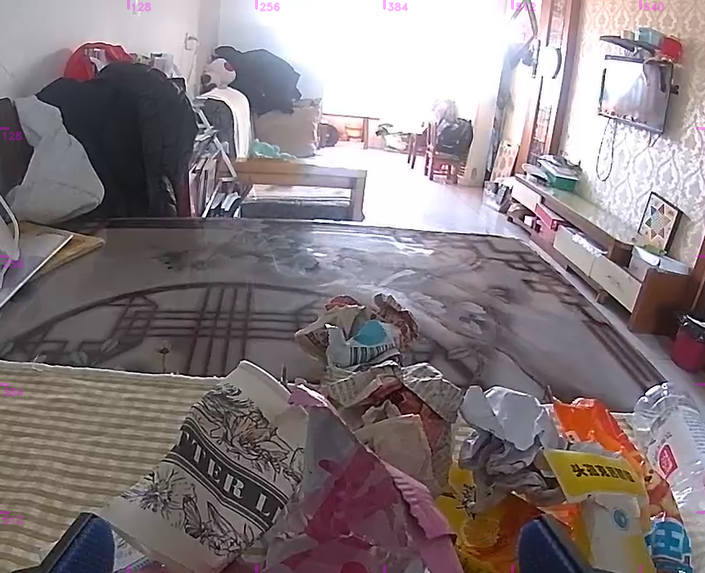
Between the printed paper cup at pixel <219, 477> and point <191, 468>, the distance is 0.9 centimeters.
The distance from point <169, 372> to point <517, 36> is 526.6 centimeters.
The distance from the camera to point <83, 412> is 29.9 centimeters.
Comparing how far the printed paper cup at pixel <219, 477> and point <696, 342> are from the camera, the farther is point <696, 342>.
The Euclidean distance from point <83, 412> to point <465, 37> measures 549.8 centimeters.
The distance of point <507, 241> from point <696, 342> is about 195.0 centimeters.
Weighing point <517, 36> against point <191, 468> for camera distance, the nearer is point <191, 468>.
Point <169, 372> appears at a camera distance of 35.8 centimeters.
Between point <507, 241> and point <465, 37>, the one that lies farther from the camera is point <465, 37>.
